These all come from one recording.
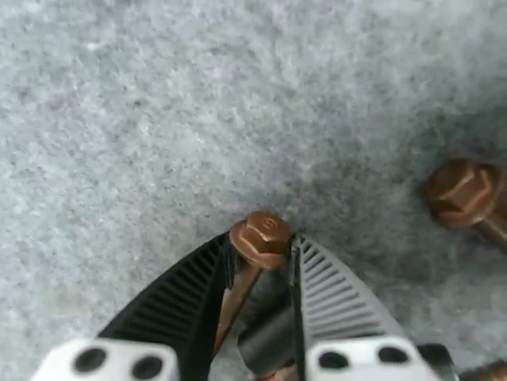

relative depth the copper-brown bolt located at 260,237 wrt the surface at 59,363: 3.9 centimeters
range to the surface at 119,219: 12.8 centimeters
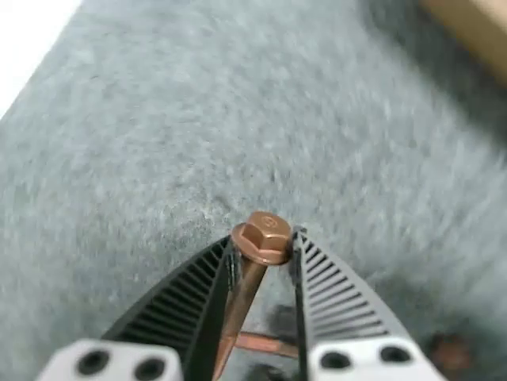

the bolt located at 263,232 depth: 12.6 centimeters
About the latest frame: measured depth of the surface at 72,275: 26.8 centimeters
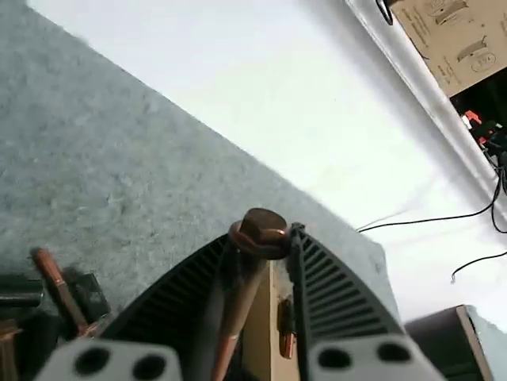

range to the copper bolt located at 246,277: 13.3 centimeters
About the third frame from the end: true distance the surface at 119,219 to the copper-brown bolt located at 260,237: 5.3 centimeters
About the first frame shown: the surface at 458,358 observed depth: 13.8 centimeters
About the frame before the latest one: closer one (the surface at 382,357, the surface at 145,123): the surface at 382,357
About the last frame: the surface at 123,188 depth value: 36.0 centimeters
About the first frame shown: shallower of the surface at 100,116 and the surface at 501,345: the surface at 100,116
